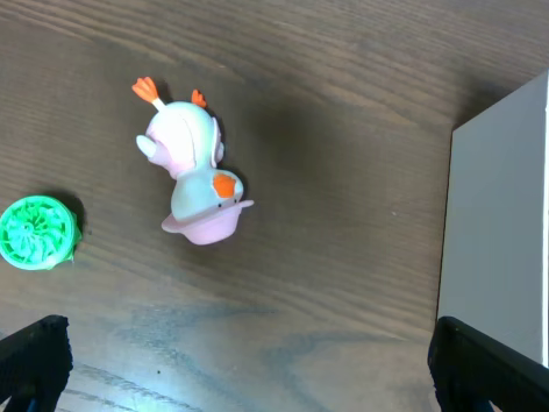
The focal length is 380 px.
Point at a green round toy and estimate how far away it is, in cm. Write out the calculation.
Pixel: (38, 236)
Edges: (38, 196), (38, 269)
Size in pixels = 269 - 196 = 73 px
Actual size ≈ 5.1 cm
Depth = focal length · actual size / size in pixels = 380 · 5.1 / 73 = 26.5 cm
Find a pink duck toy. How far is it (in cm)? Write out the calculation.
Pixel: (180, 144)
Edges: (174, 103), (215, 241)
Size in pixels = √((215 - 174)² + (241 - 103)²) = 144 px
Actual size ≈ 10.2 cm
Depth = focal length · actual size / size in pixels = 380 · 10.2 / 144 = 26.9 cm
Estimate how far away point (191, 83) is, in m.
0.325
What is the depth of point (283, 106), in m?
0.328
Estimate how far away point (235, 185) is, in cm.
26.5
